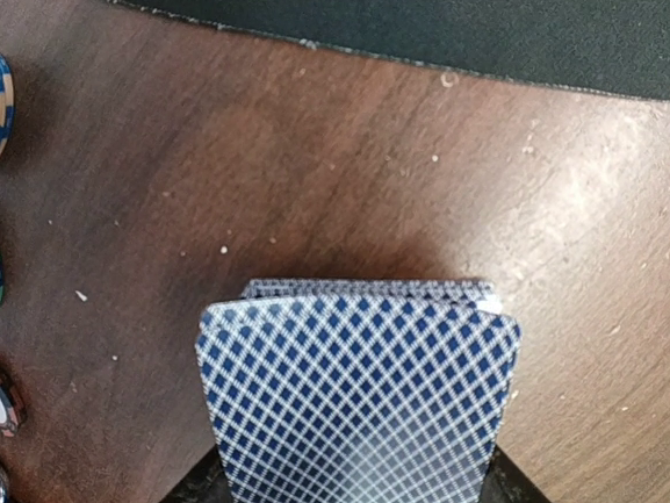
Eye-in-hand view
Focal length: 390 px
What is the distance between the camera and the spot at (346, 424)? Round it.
Around 7 centimeters.
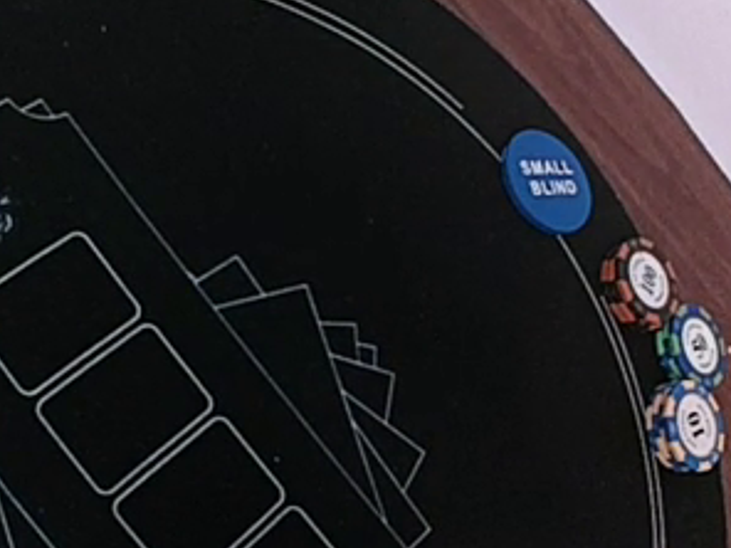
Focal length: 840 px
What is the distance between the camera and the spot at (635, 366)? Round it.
Around 35 centimeters.
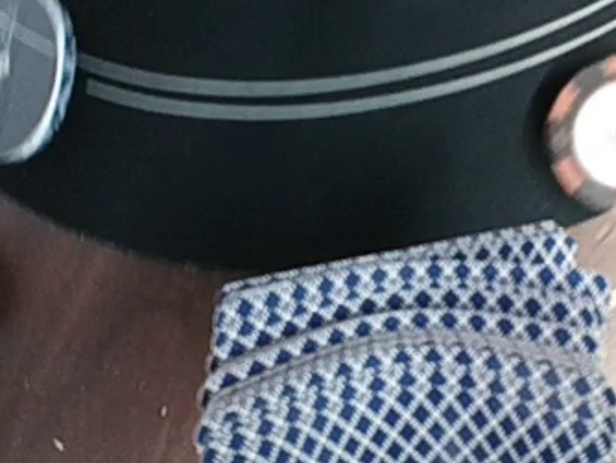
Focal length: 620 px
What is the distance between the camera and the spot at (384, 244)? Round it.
Around 17 centimeters.
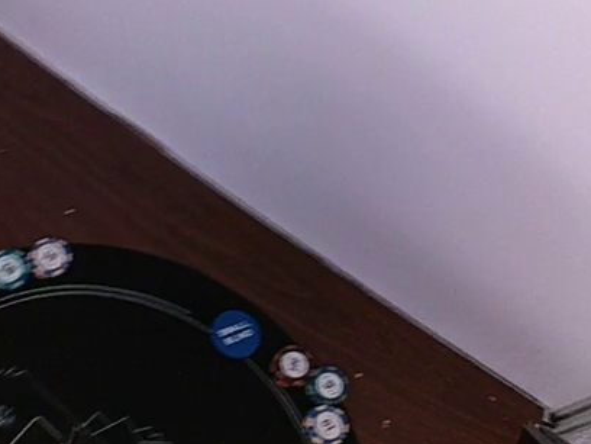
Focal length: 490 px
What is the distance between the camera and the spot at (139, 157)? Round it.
Around 53 centimeters.
